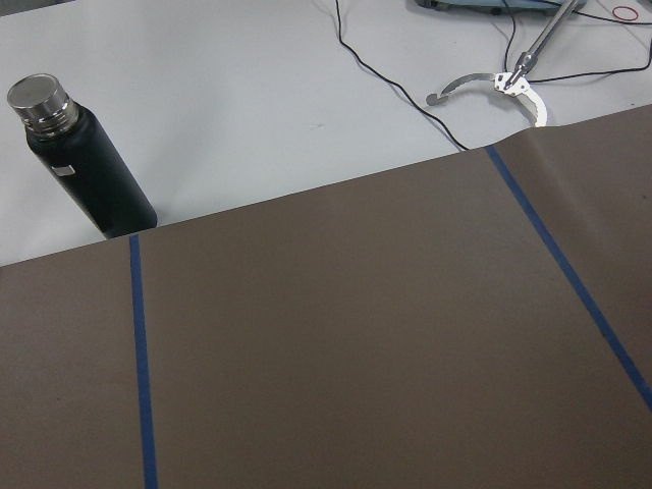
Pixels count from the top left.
Along the viewing direction, how far away is the spot at pixel x=195, y=469?
Answer: 37.6 cm
For this image, determine the depth of the spot at pixel x=338, y=439.
Answer: 38.2 cm
In the actual world, the spot at pixel x=275, y=357 is how far from the spot at pixel x=174, y=279?
Answer: 13.1 cm
From this vantage point, how far off is the dark bottle seen at x=82, y=163?
Answer: 49.8 cm
